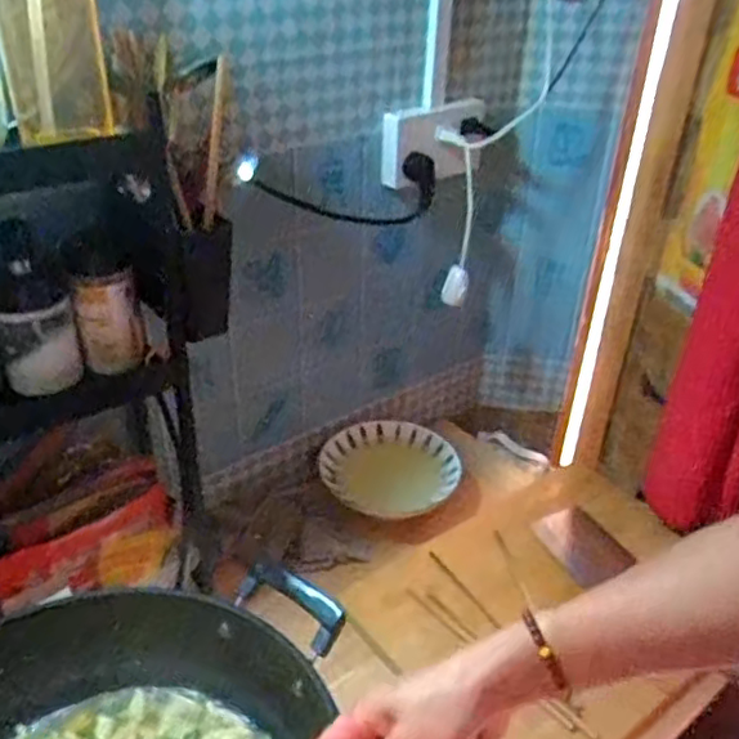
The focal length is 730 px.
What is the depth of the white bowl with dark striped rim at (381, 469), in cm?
104.8
